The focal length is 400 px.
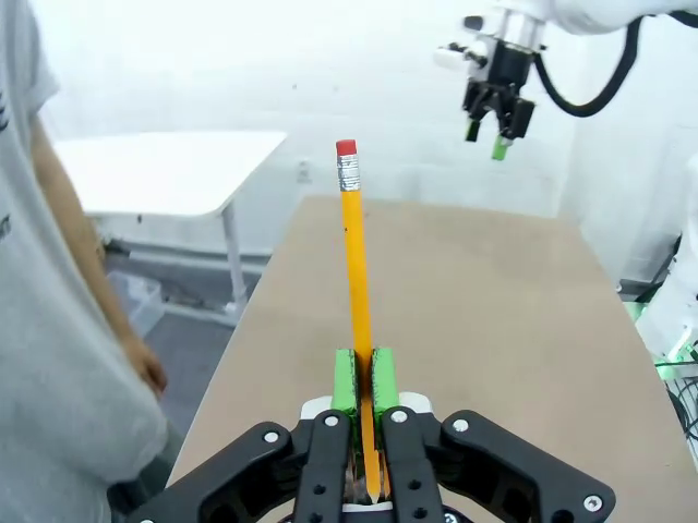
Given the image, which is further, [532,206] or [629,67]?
[532,206]

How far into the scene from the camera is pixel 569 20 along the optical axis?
1.218 ft

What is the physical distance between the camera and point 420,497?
75 mm

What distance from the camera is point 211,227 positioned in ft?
6.70

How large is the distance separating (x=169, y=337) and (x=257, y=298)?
4.429ft

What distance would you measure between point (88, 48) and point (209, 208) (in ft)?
5.23

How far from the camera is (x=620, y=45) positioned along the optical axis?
1.16 metres

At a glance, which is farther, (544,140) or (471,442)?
(544,140)

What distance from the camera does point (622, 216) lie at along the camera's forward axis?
1608 mm

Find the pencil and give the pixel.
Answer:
(354,262)

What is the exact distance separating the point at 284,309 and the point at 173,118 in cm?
159.1

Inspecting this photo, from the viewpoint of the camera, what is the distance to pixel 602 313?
20.91 inches

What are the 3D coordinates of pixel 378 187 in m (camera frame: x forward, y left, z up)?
(1.813, -0.142, 0.367)

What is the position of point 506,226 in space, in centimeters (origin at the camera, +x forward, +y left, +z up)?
(74.0, -31.4, 8.1)

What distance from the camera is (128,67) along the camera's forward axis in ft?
5.05

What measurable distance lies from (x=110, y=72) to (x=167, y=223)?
904 mm

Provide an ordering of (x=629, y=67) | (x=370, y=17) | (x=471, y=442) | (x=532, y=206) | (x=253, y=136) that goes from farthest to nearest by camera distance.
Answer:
(x=532, y=206)
(x=370, y=17)
(x=253, y=136)
(x=629, y=67)
(x=471, y=442)

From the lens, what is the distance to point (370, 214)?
2.485 feet
